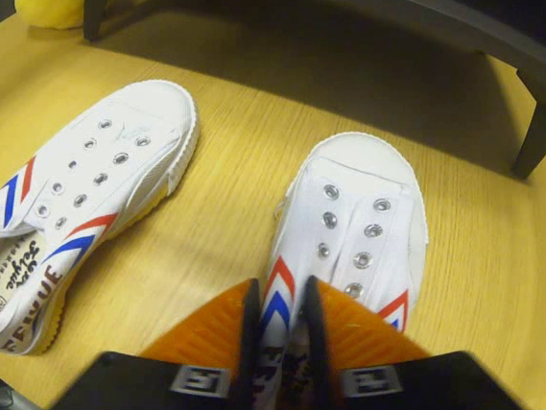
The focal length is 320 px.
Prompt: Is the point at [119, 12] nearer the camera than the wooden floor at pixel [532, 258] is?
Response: nope

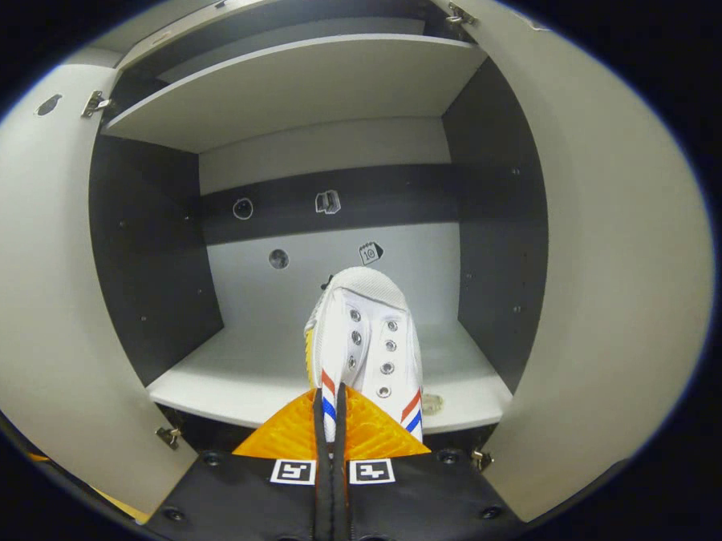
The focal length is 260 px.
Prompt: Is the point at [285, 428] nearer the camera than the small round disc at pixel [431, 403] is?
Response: yep

